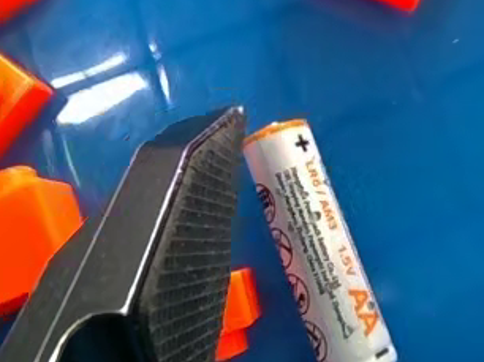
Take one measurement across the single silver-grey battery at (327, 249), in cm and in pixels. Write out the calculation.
Actual span ~ 1.4 cm
Opposite edges: (283, 266), (353, 240)
Apparent span = sqrt((353 - 283)**2 + (266 - 240)**2) = 75 px
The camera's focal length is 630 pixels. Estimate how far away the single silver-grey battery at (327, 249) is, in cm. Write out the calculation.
Distance = focal length * actual span / apparent span = 630 * 1.4 / 75 = 11.8 cm
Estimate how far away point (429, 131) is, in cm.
13.2
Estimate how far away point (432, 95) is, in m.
0.134
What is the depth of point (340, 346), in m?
0.111
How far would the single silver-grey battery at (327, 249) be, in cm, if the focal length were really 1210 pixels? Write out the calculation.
Distance = focal length * actual span / apparent span = 1210 * 1.4 / 75 = 22.6 cm
